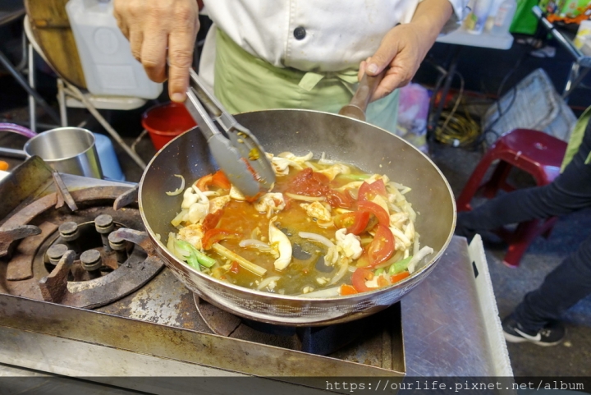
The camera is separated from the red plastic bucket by 1260 mm.
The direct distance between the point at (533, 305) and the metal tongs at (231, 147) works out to 657 mm.
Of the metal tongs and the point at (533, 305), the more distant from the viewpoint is the point at (533, 305).
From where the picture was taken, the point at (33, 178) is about 610 mm away.
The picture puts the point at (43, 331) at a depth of 499 mm.
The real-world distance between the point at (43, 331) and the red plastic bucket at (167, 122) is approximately 827 mm.
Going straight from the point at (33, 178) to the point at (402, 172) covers 451 mm.
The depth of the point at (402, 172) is 638 mm.
